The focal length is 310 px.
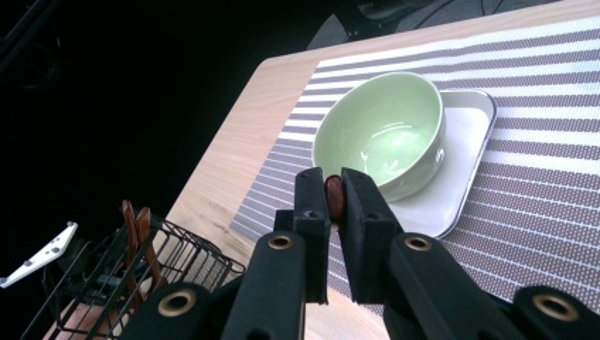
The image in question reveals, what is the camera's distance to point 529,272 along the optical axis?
0.204 m

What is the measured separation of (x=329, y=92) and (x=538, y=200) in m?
0.295

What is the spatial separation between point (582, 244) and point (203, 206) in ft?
1.547

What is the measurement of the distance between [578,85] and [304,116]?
0.303m

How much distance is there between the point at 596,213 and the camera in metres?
0.198

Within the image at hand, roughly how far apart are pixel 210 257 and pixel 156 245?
0.568 ft

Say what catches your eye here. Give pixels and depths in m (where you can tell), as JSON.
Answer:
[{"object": "pale green bowl", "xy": [379, 133], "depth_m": 0.321}, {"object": "white square plate", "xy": [464, 160], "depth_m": 0.267}, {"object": "brown wooden fork", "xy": [334, 203]}, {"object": "striped placemat", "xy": [538, 184], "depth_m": 0.226}, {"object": "black wire basket", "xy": [166, 258]}]

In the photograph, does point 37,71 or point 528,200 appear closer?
point 528,200

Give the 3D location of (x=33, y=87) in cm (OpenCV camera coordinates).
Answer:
(-76.4, -23.7, 87.6)

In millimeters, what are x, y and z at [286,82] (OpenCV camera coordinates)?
(-23, -155, 548)

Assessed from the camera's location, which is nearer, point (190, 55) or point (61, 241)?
point (61, 241)

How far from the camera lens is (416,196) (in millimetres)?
280

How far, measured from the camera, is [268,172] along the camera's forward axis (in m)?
0.448

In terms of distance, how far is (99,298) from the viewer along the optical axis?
0.374 meters

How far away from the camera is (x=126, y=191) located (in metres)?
1.082

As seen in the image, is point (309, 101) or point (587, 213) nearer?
point (587, 213)

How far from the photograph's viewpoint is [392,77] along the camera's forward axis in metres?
0.283

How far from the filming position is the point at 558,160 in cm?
22.6
